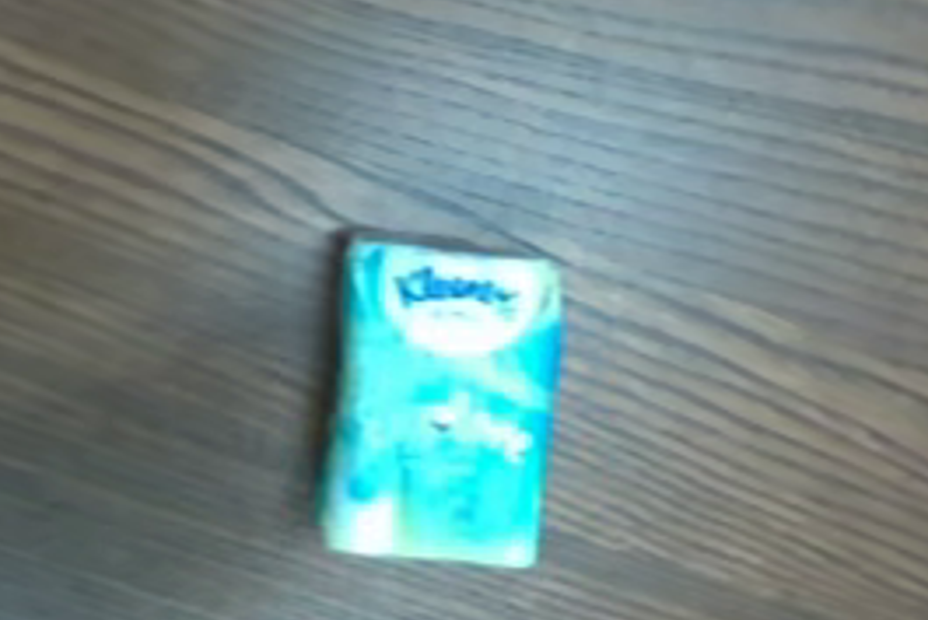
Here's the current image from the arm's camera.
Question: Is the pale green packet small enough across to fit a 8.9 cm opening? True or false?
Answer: True

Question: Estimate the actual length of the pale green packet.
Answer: 7.3 cm

